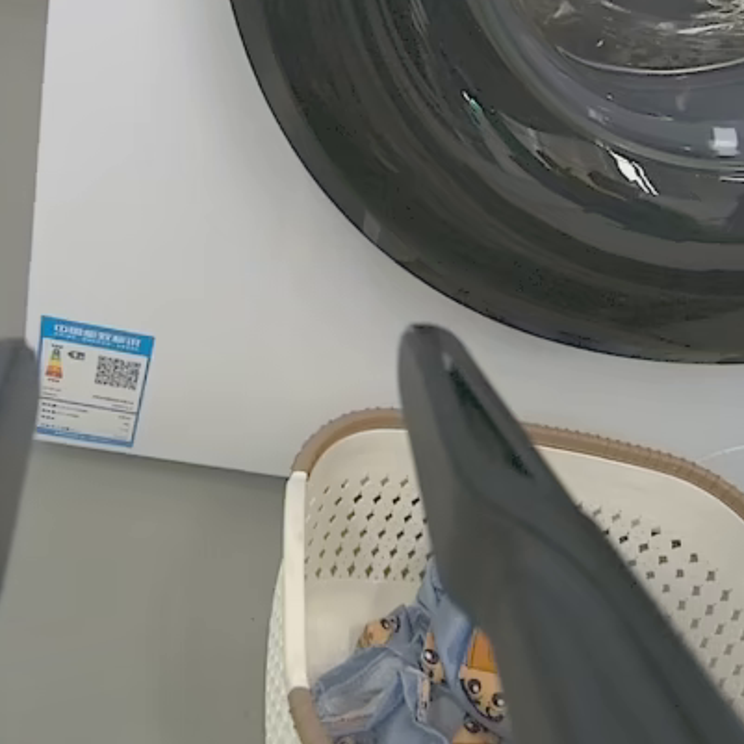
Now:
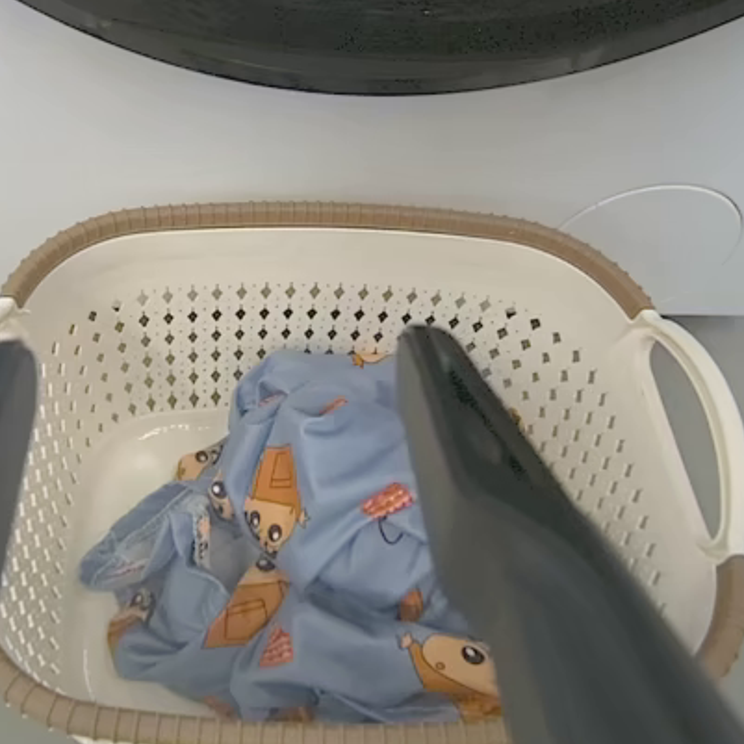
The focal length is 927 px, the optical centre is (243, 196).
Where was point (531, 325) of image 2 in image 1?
[672, 545]
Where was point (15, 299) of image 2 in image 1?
[307, 474]
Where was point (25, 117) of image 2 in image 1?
[314, 321]
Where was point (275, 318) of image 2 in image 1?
hidden
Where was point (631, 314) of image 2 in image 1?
out of view
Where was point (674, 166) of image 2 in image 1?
out of view
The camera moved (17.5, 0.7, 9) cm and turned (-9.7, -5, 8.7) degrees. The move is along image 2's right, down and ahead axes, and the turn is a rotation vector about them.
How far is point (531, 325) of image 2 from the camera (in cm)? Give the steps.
In image 1: (672, 545)
Lens distortion: small
With the camera's turn undone = (672, 545) rotated by (9.7, 5, -8.7) degrees = (791, 314)
Parallax in x = 791 - 531 = 260 px
Pixels from centre = 791 - 243 = 548 px
Depth = (focal length · move right - pixels from centre · move ahead) / parallax = (927 · 17.5 - 548 · 9) / 260 = (16222.5 - 4932) / 260 = 11290.5 / 260 = 43.4 cm
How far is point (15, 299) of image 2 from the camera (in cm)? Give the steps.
In image 1: (307, 474)
Lens distortion: small
With the camera's turn undone = (307, 474) rotated by (9.7, 5, -8.7) degrees = (414, 294)
Parallax in x = 414 - 15 = 399 px
Pixels from centre = 414 - 243 = 171 px
Depth = (focal length · move right - pixels from centre · move ahead) / parallax = (927 · 17.5 - 171 · 9) / 399 = (16222.5 - 1539) / 399 = 14683.5 / 399 = 36.8 cm
